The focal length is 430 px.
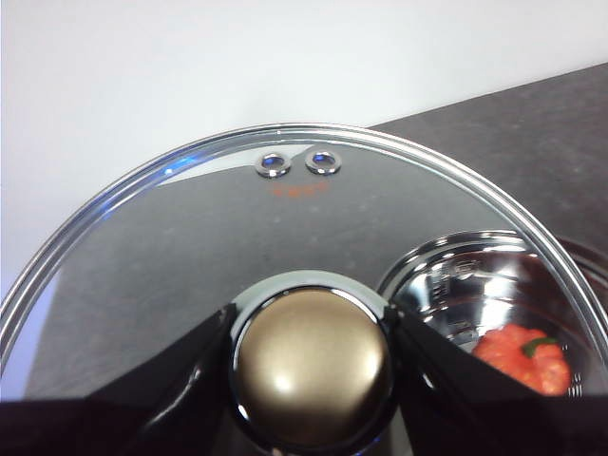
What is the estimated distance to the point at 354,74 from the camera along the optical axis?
792mm

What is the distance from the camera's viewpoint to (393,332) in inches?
4.44

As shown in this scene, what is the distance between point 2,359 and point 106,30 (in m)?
0.644

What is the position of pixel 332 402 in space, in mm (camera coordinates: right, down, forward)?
(5, 39, 98)

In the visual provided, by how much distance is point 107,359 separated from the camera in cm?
57.5

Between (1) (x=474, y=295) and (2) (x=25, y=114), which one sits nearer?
(1) (x=474, y=295)

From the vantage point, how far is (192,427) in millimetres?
91

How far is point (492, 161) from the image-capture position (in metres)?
0.729

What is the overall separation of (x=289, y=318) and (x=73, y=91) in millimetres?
753

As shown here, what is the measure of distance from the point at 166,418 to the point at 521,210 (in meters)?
0.156

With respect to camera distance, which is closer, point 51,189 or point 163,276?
point 163,276

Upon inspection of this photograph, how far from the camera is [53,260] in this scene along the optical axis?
6.72 inches

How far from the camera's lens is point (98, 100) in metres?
0.726

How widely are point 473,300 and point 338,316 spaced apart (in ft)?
1.184

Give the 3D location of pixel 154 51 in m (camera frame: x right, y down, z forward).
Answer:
(-0.251, -0.284, 0.695)

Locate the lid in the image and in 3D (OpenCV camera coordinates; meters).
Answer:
(285, 218), at (-0.043, -0.016, 0.721)

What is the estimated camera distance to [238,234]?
0.714 m

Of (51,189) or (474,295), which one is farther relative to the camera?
(51,189)
